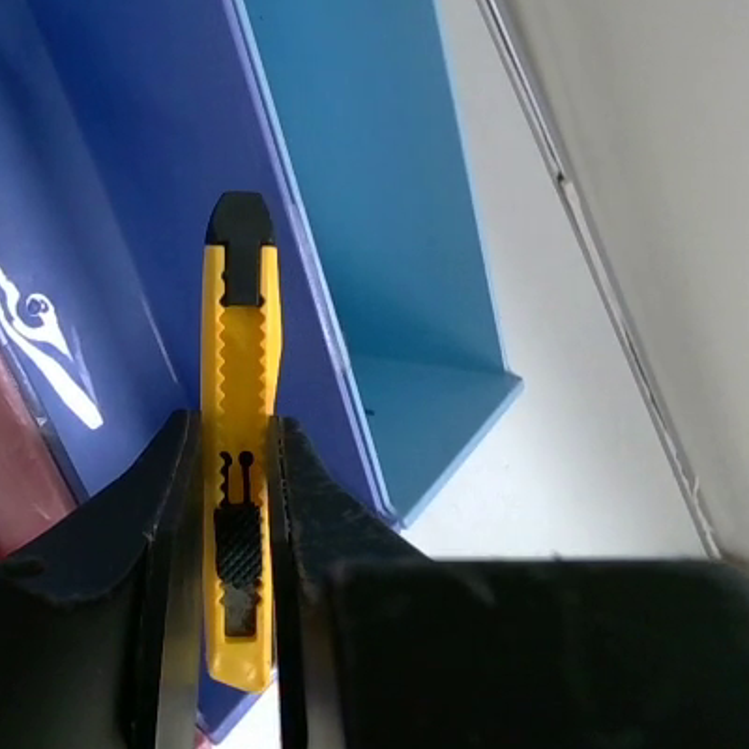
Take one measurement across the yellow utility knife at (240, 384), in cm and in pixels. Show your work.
Physical size: about 9.5 cm
Edge pixels: (235, 685), (244, 193)
Size in the image = sqrt((244 - 235)^2 + (685 - 193)^2) = 492 px
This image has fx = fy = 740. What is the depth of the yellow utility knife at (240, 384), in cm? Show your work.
Distance = focal length * physical size / size in the image = 740 * 9.5 / 492 = 14.3 cm
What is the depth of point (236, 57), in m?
0.150
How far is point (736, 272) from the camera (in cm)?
46.5
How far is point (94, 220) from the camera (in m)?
0.206
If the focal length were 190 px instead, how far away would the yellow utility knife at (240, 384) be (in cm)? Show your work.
Distance = focal length * physical size / size in the image = 190 * 9.5 / 492 = 3.7 cm
